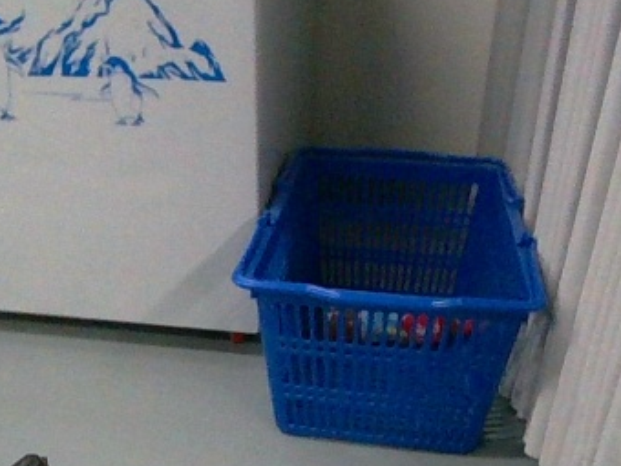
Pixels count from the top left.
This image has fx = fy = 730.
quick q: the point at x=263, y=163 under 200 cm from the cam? yes
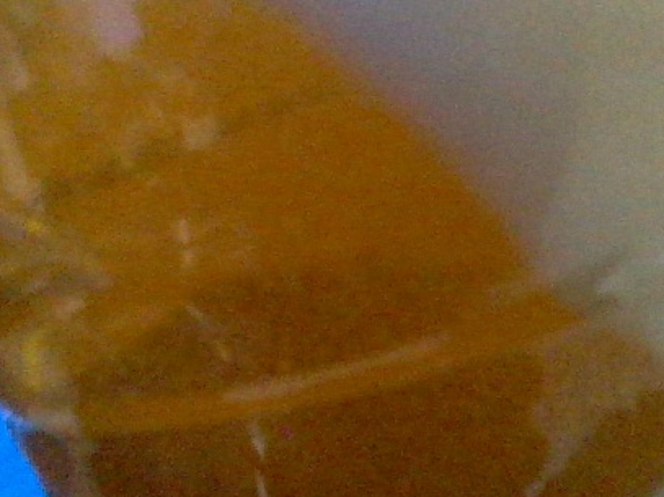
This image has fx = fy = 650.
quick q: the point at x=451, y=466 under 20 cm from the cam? yes
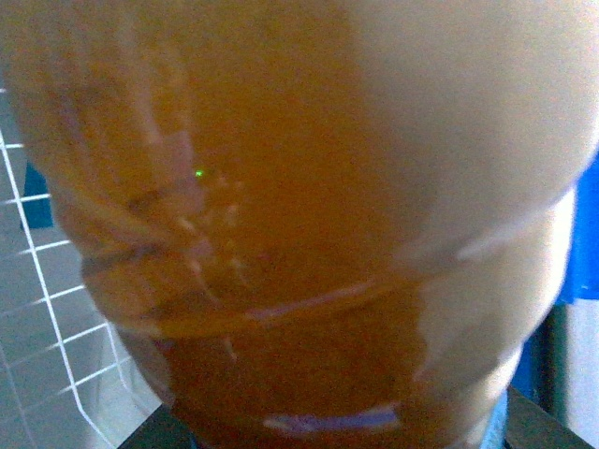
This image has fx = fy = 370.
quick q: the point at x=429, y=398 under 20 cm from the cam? yes
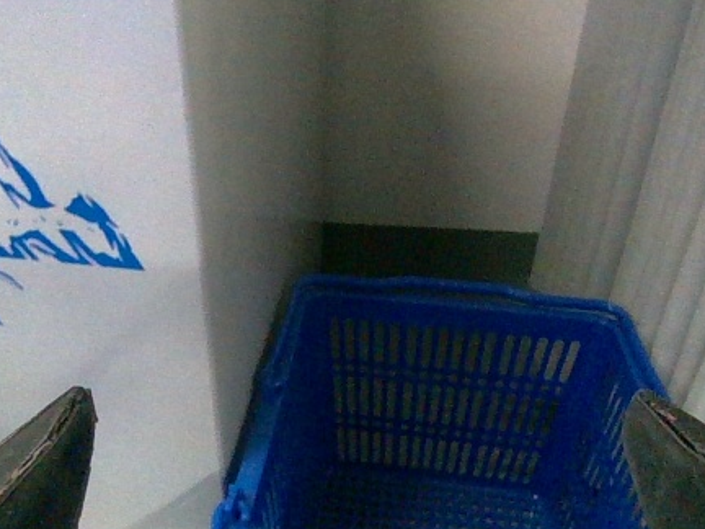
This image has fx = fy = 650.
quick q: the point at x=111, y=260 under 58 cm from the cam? yes
